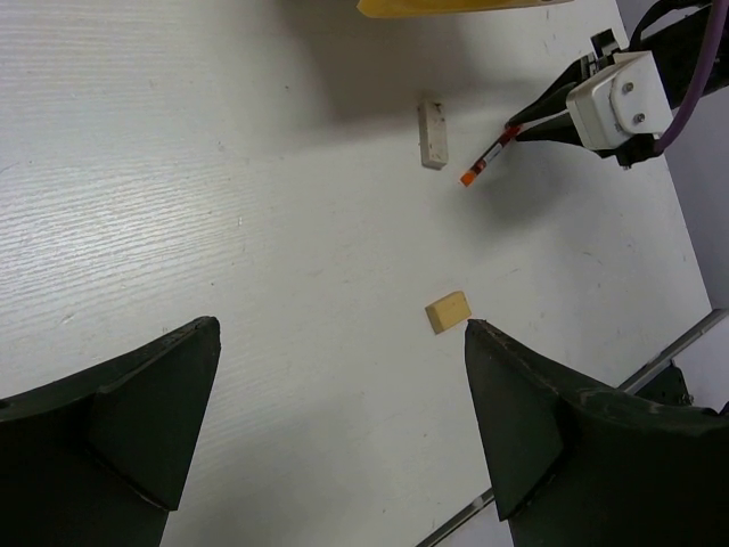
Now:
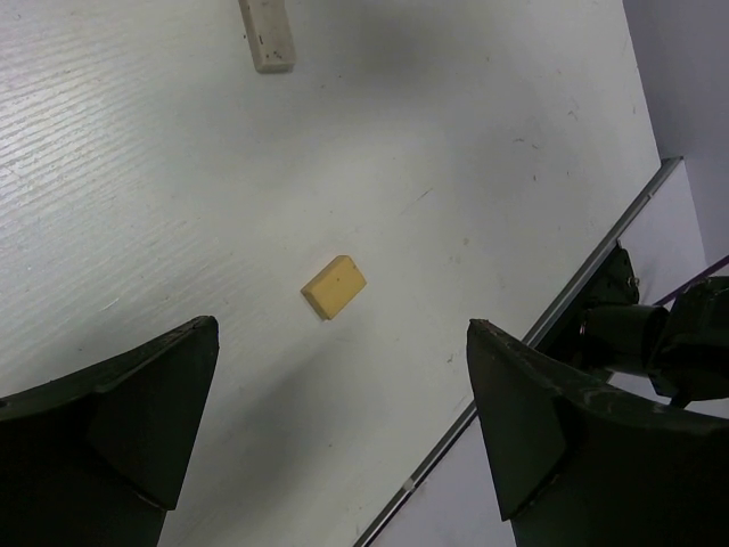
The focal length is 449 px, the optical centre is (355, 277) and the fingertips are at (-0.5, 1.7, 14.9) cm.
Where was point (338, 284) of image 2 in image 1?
[453, 307]
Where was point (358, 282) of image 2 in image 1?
[465, 311]
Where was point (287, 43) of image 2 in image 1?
[444, 151]
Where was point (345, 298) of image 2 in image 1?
[455, 319]
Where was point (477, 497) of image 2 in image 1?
out of view
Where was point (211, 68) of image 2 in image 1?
[398, 157]
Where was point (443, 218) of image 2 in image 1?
[527, 291]
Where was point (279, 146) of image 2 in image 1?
[427, 211]
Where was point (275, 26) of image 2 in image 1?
[439, 141]
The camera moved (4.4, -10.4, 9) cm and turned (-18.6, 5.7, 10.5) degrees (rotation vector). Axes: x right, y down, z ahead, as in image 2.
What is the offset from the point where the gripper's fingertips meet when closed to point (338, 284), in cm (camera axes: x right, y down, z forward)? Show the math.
Match in image 1: (453, 307)
Lens distortion: small
Without the rotation = (453, 307) rotated by (18.6, -5.7, -10.5) degrees = (400, 145)
Parallax in y = 145 − 284 = -139 px
Pixels from centre = 145 − 277 = -132 px
Depth = (focal length × move down − pixels from centre × move ahead) ÷ parallax = (449 × (-10.4) − (-132) × 9) ÷ (-139) = (-4669.6 − (-1188)) ÷ (-139) = -3481.6 ÷ (-139) = 25.0 cm
Right of the camera = (x − centre x) × depth ÷ focal length = (338 − 355) × 25.0 ÷ 449 = -0.9 cm
Down from the camera = (y − centre y) × depth ÷ focal length = (284 − 277) × 25.0 ÷ 449 = 0.4 cm
Offset = (right, down, depth) − fingertips = (-0.9, 0.4, 25.0) − (-0.5, 1.7, 14.9) = (-0.4, -1.3, 10.1) cm
Between the fingers? no
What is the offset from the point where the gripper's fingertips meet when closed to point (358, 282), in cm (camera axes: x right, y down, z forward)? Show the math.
Match in image 1: (465, 311)
Lens distortion: small
Without the rotation = (465, 311) rotated by (18.6, -5.7, -10.5) degrees = (412, 147)
Parallax in y = 147 − 282 = -135 px
Pixels from centre = 147 − 277 = -130 px
Depth = (focal length × move down − pixels from centre × move ahead) ÷ parallax = (449 × (-10.4) − (-130) × 9) ÷ (-135) = (-4669.6 − (-1170)) ÷ (-135) = -3499.6 ÷ (-135) = 25.9 cm
Right of the camera = (x − centre x) × depth ÷ focal length = (358 − 355) × 25.9 ÷ 449 = 0.2 cm
Down from the camera = (y − centre y) × depth ÷ focal length = (282 − 277) × 25.9 ÷ 449 = 0.3 cm
Offset = (right, down, depth) − fingertips = (0.2, 0.3, 25.9) − (-0.5, 1.7, 14.9) = (0.7, -1.4, 11.0) cm
Between the fingers? no
